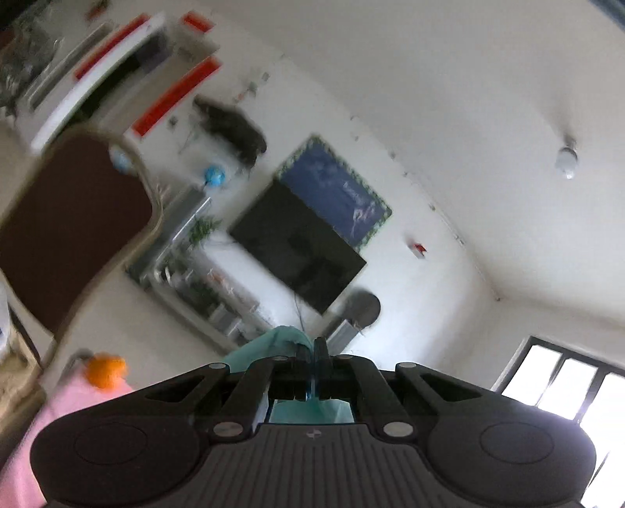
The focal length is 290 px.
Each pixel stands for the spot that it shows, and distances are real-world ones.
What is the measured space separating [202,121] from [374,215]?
6.374 ft

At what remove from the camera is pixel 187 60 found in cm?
229.2

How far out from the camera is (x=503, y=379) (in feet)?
8.696

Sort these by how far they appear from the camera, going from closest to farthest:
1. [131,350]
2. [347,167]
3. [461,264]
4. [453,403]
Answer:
[453,403] < [131,350] < [347,167] < [461,264]

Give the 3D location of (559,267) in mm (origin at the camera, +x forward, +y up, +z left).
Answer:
(2091, 91, -2367)

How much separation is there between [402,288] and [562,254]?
174.9 cm

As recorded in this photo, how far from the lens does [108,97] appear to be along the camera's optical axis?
90.75 inches

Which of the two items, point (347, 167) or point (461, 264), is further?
point (461, 264)

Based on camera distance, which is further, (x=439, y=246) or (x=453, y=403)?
(x=439, y=246)

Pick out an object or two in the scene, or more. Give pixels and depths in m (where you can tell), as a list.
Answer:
- orange (105, 369): 0.540 m
- pink blanket (58, 410)

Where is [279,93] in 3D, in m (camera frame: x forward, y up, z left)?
(2.489, 1.834, 0.365)

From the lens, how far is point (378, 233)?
2.896 metres

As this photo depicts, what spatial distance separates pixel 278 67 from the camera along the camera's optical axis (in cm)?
244.3

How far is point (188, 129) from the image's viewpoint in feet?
7.533

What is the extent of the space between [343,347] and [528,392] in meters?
2.146

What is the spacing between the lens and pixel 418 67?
1651 millimetres

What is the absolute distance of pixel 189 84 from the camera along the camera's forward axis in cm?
226.0

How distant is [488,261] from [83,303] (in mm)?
3618
